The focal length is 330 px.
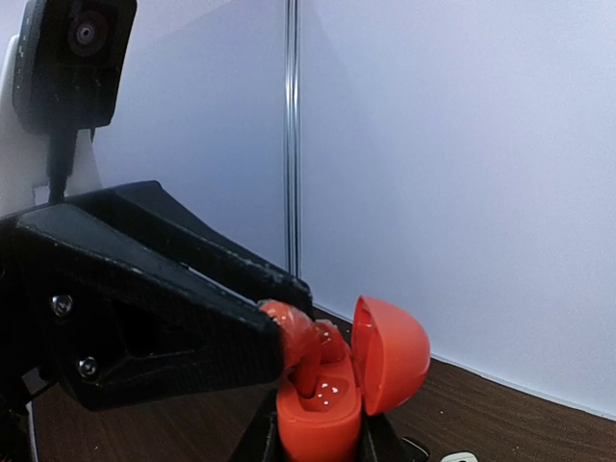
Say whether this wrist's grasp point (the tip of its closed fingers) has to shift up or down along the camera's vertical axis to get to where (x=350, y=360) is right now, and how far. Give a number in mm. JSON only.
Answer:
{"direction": "up", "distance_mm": 18}

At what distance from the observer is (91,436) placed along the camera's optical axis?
354 millimetres

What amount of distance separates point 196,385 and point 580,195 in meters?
0.57

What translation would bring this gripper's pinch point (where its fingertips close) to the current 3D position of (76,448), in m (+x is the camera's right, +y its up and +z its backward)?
(-0.357, -0.275, -0.231)

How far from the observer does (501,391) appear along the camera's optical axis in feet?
1.56

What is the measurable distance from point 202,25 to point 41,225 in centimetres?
73.0

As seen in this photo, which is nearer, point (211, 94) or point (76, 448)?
point (76, 448)

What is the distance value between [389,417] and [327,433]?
0.48 metres

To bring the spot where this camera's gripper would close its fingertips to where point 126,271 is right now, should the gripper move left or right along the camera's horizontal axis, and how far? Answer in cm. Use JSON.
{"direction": "left", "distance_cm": 4.3}

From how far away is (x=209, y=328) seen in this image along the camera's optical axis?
0.07 metres

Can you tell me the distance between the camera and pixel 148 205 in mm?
96

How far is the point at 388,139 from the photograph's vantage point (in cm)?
65.2

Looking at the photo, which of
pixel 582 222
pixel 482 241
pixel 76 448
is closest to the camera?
pixel 76 448

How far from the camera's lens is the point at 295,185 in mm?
864

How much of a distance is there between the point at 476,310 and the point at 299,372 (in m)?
0.59

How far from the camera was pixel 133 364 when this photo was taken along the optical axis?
0.08 meters

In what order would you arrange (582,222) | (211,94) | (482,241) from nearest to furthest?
(582,222) → (482,241) → (211,94)

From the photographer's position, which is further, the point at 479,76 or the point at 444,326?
the point at 444,326

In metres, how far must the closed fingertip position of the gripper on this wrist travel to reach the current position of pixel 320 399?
0.03

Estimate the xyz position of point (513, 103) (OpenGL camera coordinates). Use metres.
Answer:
(0.342, 0.213, -0.456)

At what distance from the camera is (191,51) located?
0.61 m

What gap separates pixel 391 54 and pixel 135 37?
0.53m

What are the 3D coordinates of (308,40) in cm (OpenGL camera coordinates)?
(-1.1, 49.0, -75.7)

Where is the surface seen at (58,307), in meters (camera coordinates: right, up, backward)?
(-0.071, -0.022, -0.070)

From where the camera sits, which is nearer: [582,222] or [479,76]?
[582,222]

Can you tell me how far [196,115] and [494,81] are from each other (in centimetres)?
59.9

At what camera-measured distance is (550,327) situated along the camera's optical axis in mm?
452
